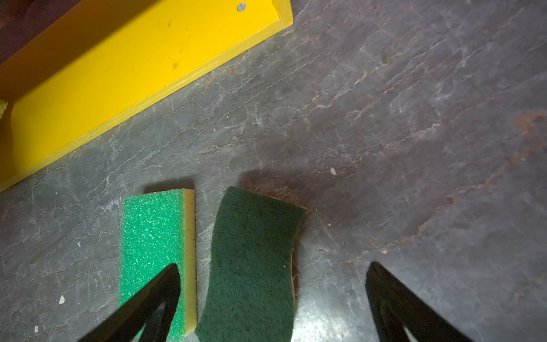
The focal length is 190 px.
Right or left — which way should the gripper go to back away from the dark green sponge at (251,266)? right
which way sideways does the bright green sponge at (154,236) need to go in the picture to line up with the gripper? right
